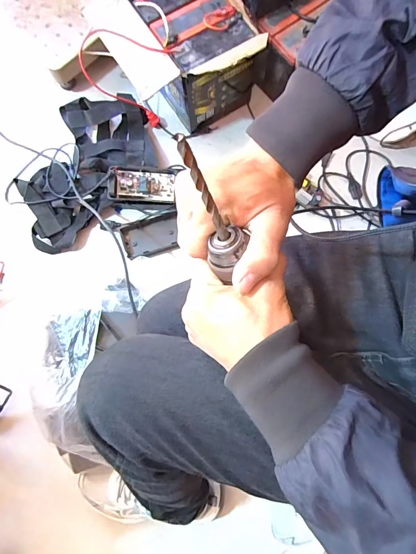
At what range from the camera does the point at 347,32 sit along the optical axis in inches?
9.84

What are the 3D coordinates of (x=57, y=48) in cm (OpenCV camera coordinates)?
(-36.7, -55.7, 82.9)

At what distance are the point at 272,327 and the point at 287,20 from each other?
0.807 metres

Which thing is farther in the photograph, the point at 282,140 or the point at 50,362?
the point at 50,362

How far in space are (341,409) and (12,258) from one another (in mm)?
825

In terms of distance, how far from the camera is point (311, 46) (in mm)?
268

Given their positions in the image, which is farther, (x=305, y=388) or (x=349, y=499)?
(x=305, y=388)

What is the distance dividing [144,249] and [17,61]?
1.935ft

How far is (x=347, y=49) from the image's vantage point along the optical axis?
250mm

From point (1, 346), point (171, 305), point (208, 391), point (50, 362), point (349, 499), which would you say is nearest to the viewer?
point (349, 499)

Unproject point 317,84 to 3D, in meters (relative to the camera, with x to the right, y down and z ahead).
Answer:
(0.087, -0.153, 0.266)

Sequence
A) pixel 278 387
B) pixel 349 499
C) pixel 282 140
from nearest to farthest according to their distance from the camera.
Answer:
pixel 349 499
pixel 278 387
pixel 282 140

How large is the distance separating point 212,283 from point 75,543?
75.5 cm

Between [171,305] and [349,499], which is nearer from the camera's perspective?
[349,499]

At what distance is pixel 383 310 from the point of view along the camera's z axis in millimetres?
335

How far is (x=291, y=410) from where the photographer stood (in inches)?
9.56

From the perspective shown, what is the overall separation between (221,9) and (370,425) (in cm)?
83.9

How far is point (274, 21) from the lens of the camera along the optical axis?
754 millimetres

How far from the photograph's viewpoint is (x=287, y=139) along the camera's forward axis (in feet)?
0.912

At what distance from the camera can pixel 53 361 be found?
2.248 ft

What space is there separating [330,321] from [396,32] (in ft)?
0.848

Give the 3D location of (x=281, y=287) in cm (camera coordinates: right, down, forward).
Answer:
(5.9, 0.8, 27.1)

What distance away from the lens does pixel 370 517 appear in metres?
0.202
